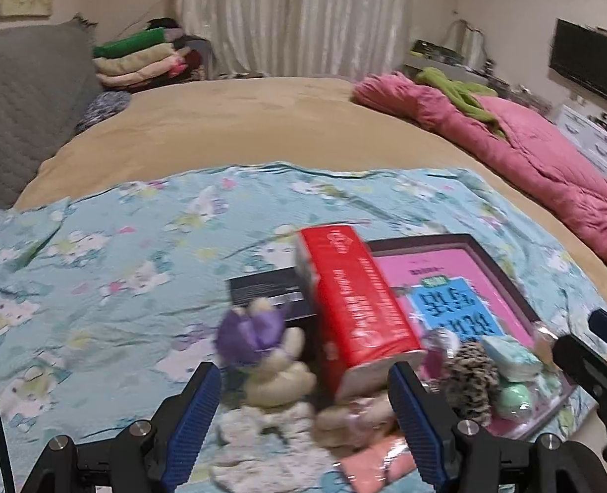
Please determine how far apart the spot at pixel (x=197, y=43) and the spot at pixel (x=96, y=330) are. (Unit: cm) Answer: 252.7 cm
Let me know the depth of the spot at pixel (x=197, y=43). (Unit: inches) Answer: 77.9 in
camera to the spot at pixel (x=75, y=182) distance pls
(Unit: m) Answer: 0.566 m
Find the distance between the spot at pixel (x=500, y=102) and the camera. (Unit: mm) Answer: 1001 mm
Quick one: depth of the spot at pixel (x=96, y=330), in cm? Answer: 29.7 cm
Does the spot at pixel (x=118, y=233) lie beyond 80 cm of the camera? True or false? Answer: false
